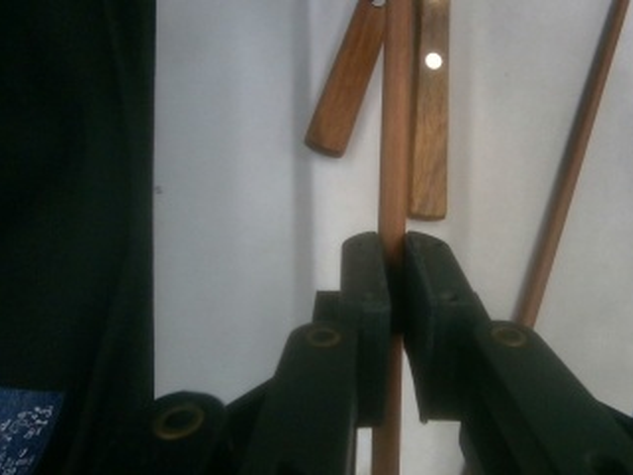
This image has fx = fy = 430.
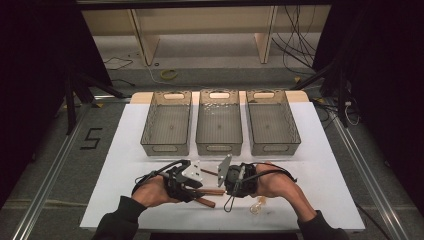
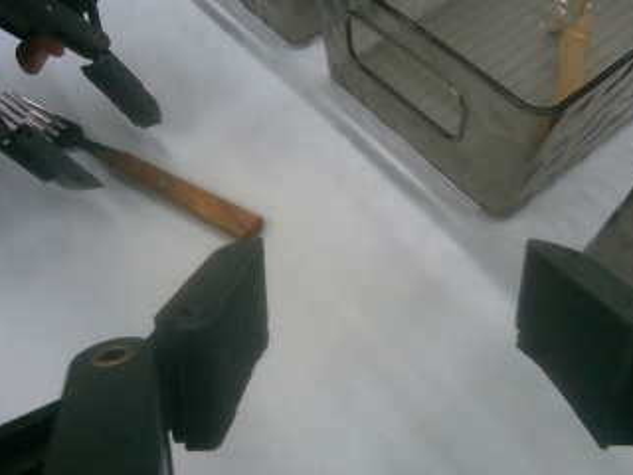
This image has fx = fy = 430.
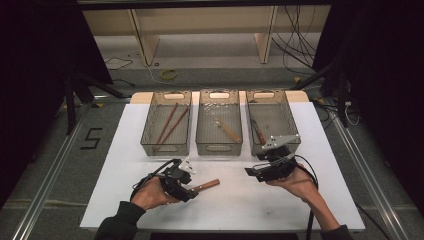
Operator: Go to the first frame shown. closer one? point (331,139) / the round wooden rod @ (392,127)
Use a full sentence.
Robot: Of point (331,139) and the round wooden rod @ (392,127), nearest the camera position is the round wooden rod @ (392,127).
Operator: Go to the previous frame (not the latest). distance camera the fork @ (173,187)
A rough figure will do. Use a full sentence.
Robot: The distance between the lens and the fork @ (173,187) is 24 cm.
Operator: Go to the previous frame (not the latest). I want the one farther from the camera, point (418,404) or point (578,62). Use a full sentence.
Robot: Between point (418,404) and point (578,62), the one lying at greater depth is point (578,62).
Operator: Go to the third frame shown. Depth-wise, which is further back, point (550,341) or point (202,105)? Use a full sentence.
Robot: Between point (550,341) and point (202,105), the one lying at greater depth is point (202,105).
